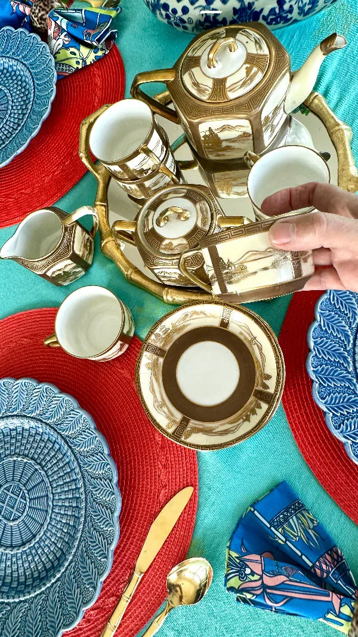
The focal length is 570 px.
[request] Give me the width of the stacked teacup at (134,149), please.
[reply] Side to side, the width of the stacked teacup at (134,149) is about 66mm.
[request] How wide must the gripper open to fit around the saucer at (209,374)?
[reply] Width-wise, the saucer at (209,374) comes in at 136mm.
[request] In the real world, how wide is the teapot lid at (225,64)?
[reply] The real-world width of the teapot lid at (225,64) is close to 76mm.
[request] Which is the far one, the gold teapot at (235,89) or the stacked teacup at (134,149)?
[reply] Of the gold teapot at (235,89) and the stacked teacup at (134,149), the one sitting further away is the stacked teacup.
